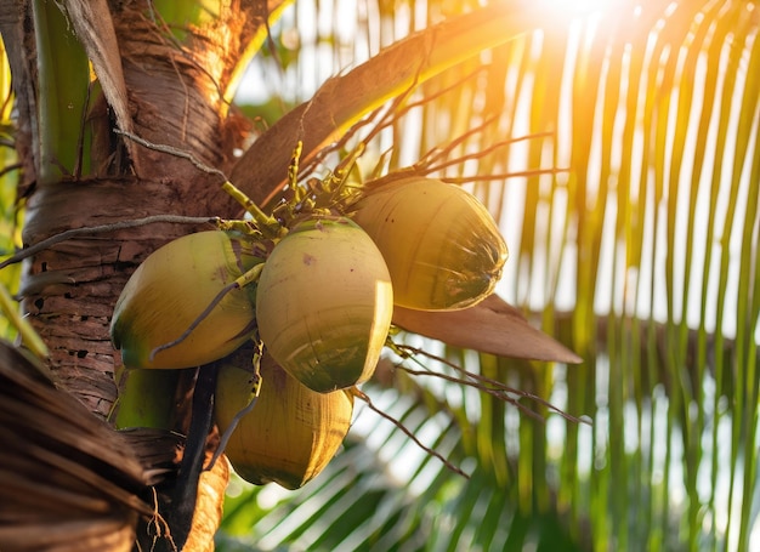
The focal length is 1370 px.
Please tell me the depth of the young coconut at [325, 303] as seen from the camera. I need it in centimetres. 154.8 cm
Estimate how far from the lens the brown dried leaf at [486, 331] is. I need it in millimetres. 1886 mm
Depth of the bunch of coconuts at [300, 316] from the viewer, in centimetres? 155.1 cm
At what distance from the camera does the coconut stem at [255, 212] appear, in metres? 1.722 m
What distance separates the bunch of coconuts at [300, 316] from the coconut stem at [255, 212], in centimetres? 22.2 cm
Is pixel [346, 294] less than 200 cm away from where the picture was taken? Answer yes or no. Yes
